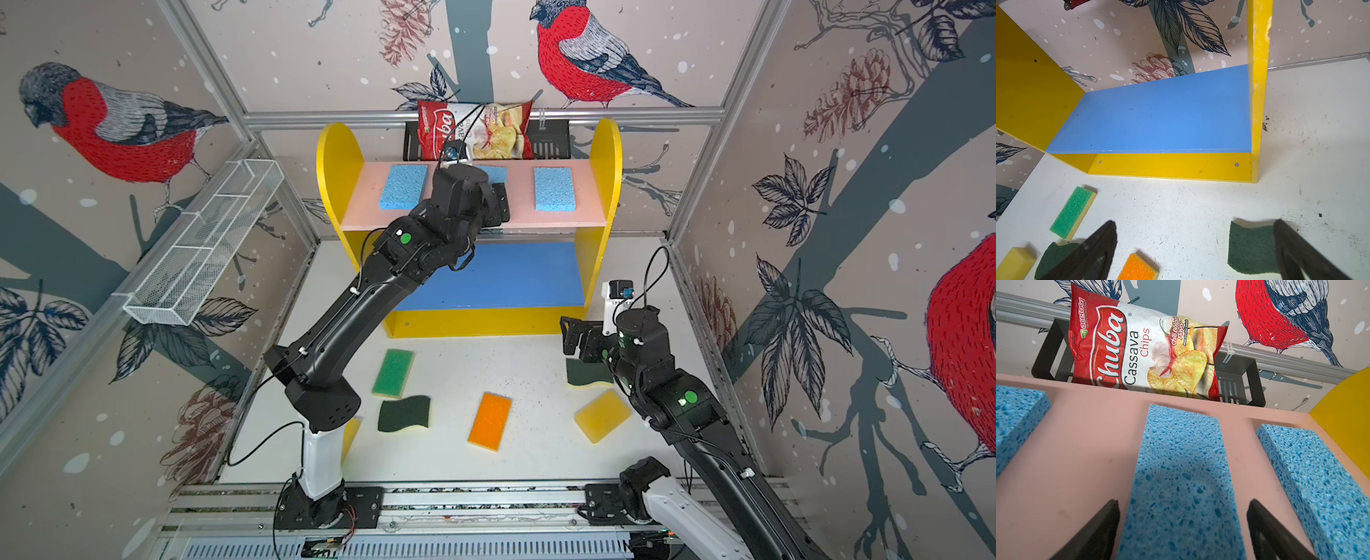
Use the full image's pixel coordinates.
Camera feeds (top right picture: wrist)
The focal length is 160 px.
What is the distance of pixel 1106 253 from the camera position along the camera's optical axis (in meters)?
0.088

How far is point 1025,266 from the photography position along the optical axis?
422 millimetres

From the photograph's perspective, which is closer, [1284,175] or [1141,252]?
[1284,175]

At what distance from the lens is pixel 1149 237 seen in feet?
1.187

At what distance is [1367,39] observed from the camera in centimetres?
40.0

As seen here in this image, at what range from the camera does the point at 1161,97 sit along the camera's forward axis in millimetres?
372

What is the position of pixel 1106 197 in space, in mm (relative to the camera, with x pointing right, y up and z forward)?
(-212, -151, 462)

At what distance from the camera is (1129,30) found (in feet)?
1.823

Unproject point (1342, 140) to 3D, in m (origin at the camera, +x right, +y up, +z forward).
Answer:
(0.347, -0.001, 0.316)

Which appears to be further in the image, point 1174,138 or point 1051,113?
point 1051,113

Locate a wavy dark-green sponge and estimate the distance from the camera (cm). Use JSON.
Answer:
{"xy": [1250, 247], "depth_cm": 26.7}

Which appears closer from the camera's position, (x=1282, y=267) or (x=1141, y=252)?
(x=1282, y=267)

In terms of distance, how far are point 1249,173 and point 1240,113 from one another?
5.58 inches

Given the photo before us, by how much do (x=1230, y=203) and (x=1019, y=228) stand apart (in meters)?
0.627

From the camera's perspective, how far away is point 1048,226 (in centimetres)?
48.2

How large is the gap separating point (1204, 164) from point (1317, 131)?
0.276 m

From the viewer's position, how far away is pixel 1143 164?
461 mm

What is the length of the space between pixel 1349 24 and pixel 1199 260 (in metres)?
0.666
